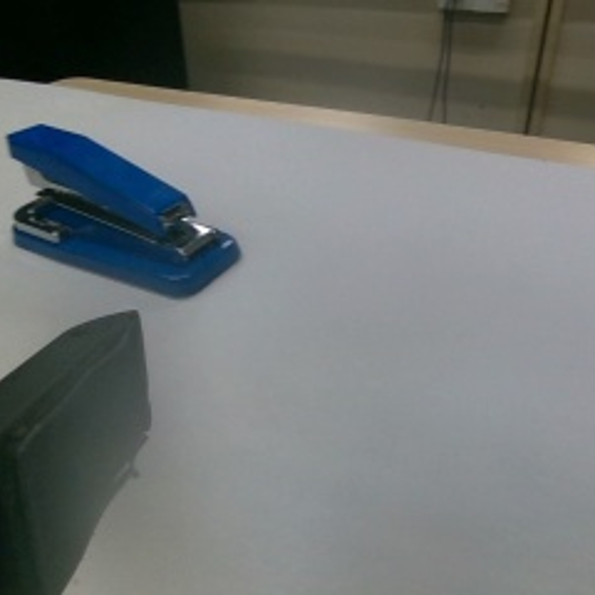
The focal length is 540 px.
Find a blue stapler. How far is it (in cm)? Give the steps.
Location: (110, 221)
Endpoints: (96, 271), (135, 164)
Span in pixels = sqrt((135 - 96)**2 + (271 - 164)**2) = 114 px
True span ~ 5.8 cm
Depth = focal length * true span / span in pixels = 540 * 5.8 / 114 = 27.5 cm
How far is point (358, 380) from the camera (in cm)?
21.3
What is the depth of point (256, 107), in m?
0.557
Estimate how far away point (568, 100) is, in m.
1.349
